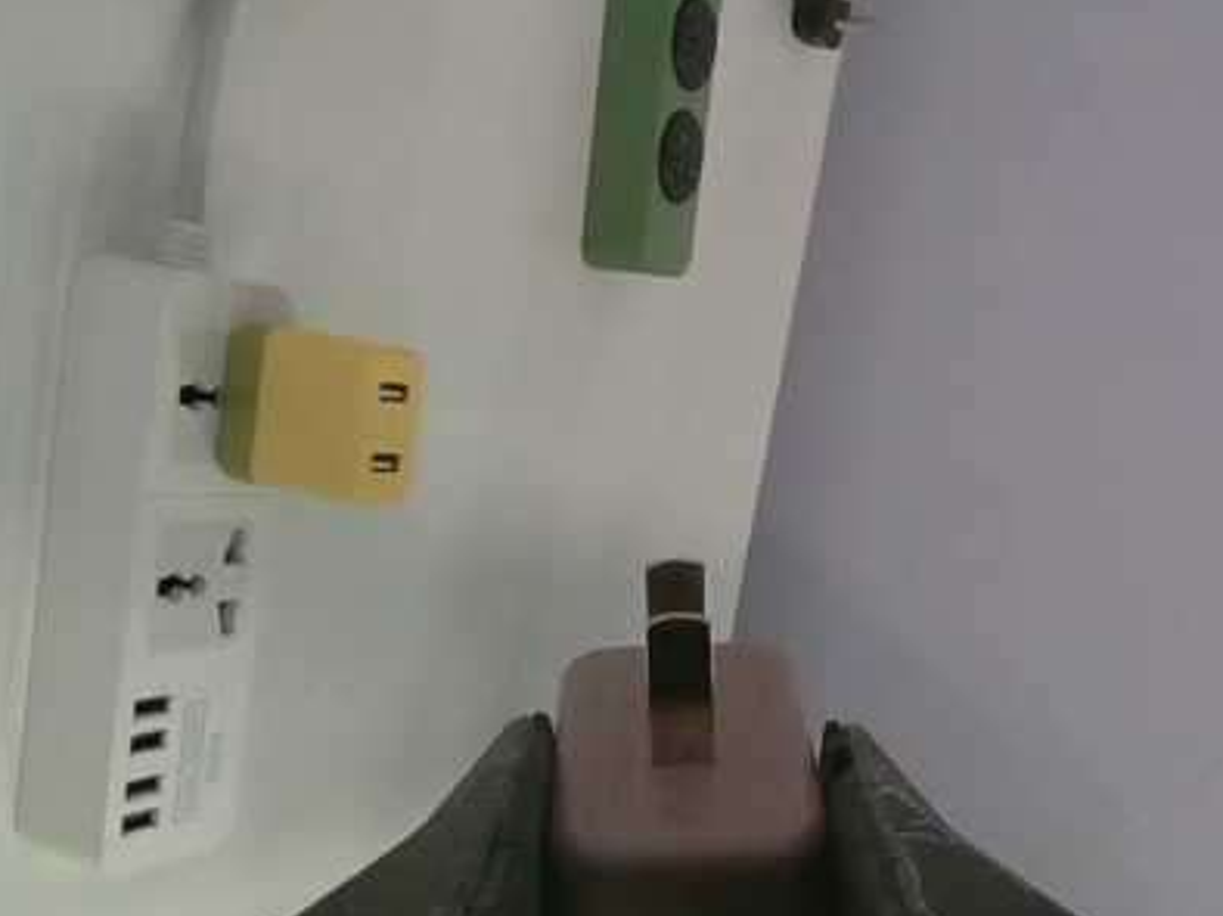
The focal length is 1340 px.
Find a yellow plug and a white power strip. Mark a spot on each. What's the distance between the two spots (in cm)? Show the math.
Yellow plug: pixel (321, 399), depth: about 33.3 cm
White power strip: pixel (138, 684), depth: about 33.9 cm
Offset across the image: about 8.7 cm
Depth offset = 33.9 - 33.3 = 0.6 cm
Straight-line distance = sqrt(offset across the image^2 + depth offset^2) = sqrt(8.7^2 + 0.6^2) = 8.7 cm
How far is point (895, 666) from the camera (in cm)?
81.3
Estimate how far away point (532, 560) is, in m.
0.569
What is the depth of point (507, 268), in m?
0.502
